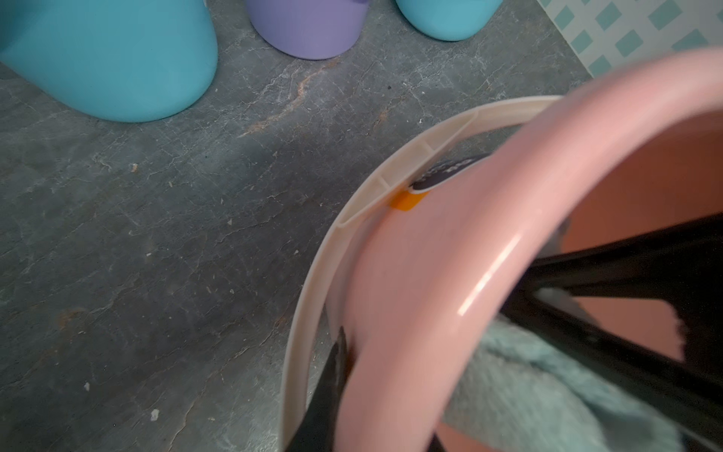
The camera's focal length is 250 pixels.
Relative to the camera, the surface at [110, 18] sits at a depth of 7 inches.
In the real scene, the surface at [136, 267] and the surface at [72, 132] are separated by 6 inches, point to point.
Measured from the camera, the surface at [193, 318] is 9 inches away.
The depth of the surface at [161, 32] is 8 inches.
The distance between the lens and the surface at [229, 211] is 11 inches.
